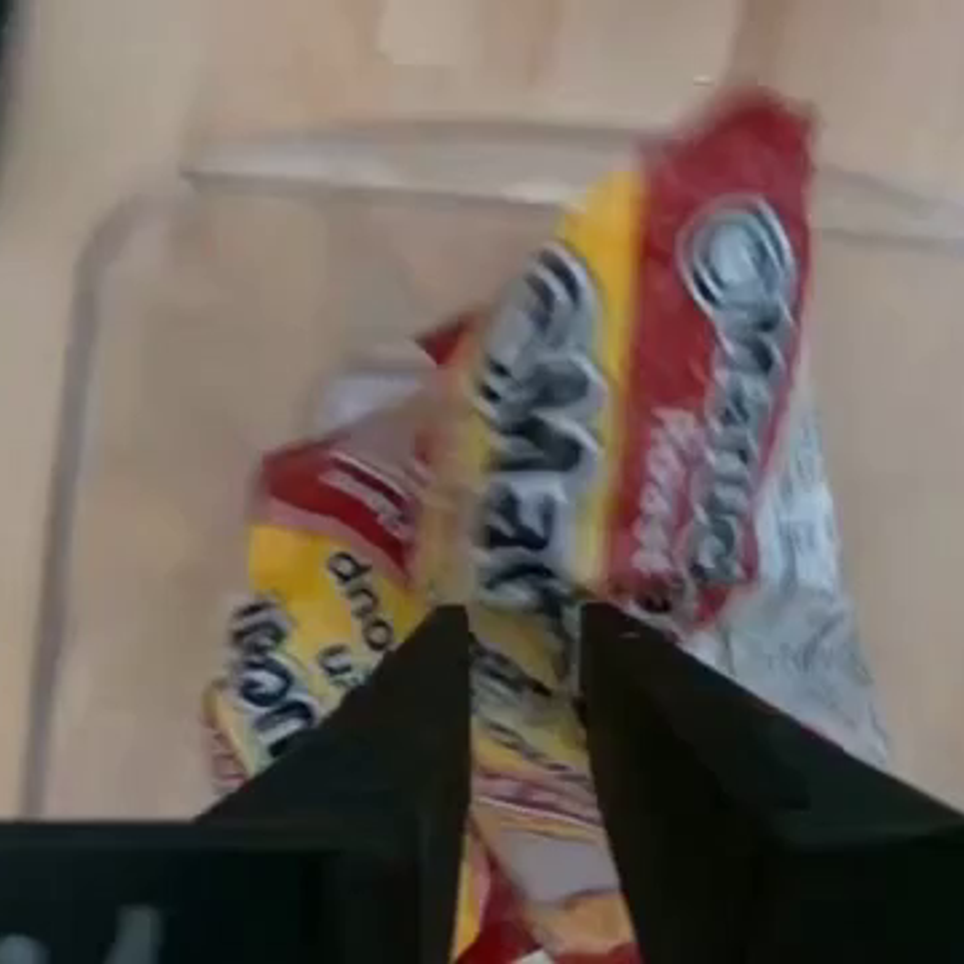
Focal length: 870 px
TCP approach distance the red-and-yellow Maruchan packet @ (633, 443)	0.9 centimeters
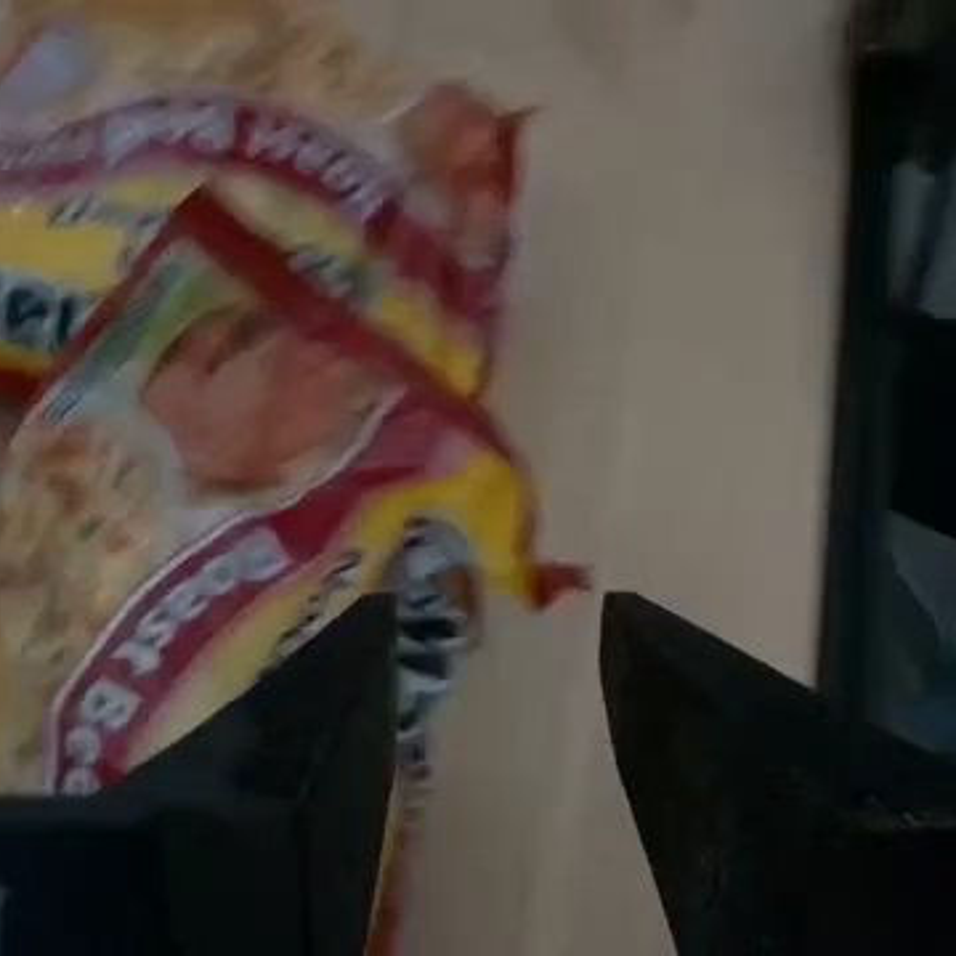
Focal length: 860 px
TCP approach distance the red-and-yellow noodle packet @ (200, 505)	4.7 centimeters
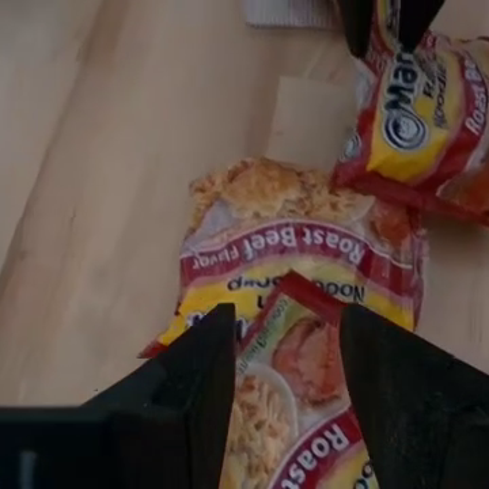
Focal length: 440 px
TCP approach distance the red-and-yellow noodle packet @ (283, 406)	5.5 centimeters
